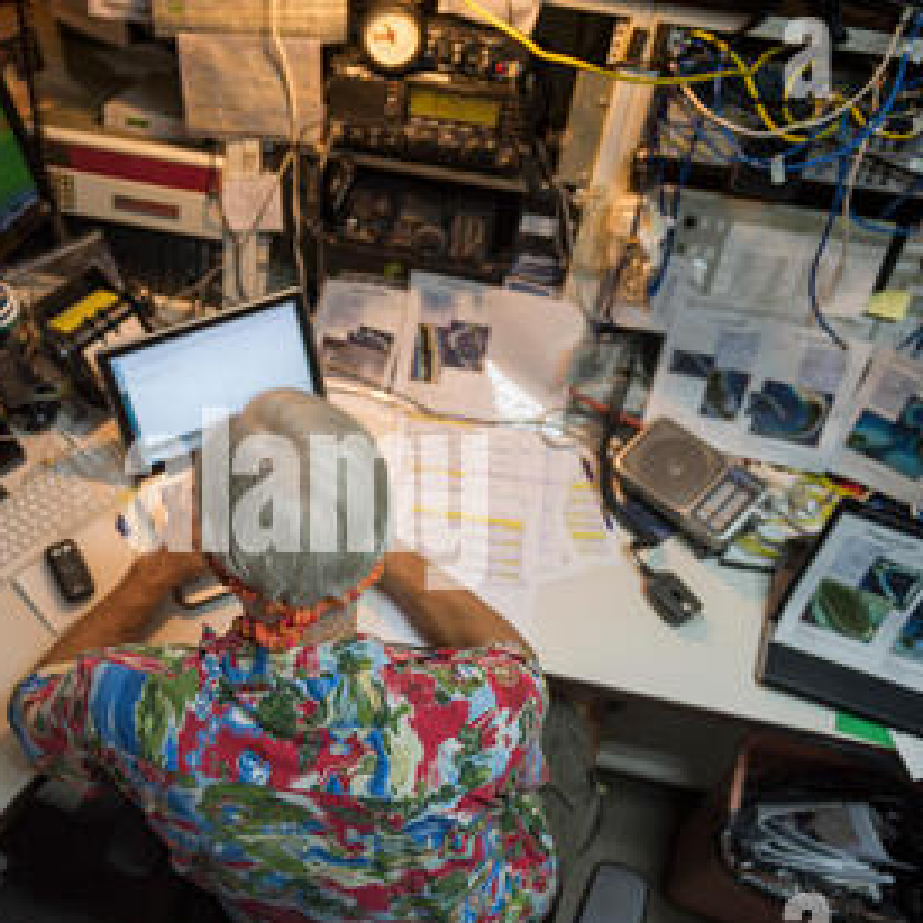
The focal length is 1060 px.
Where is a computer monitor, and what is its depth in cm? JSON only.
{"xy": [207, 375], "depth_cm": 126.8}
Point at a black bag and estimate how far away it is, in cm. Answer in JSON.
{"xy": [907, 837], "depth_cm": 135.5}
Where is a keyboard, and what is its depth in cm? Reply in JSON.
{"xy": [21, 527], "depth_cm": 129.0}
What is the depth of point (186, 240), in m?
1.442
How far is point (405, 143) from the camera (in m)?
1.262
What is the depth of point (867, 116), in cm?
118.9
